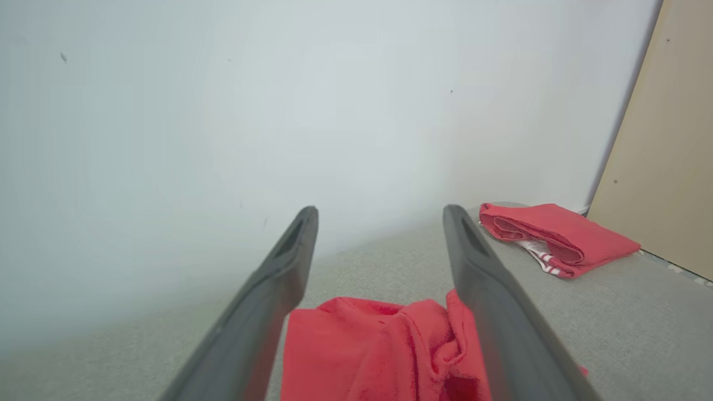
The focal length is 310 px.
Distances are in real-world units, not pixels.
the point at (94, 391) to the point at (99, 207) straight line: 261 mm
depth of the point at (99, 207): 401 mm
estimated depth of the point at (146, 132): 397 mm
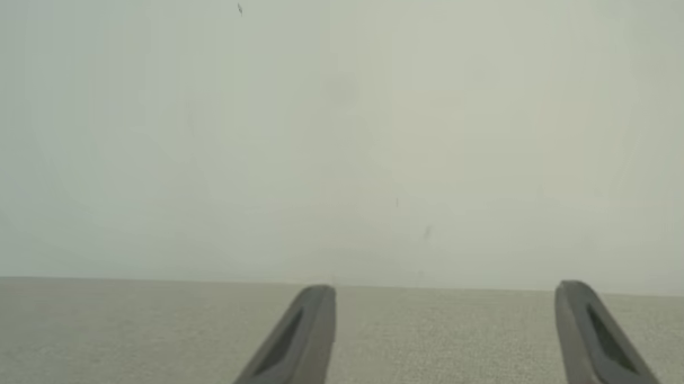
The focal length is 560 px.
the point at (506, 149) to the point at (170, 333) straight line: 367 mm
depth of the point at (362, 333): 401 mm
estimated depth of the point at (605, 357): 79 mm
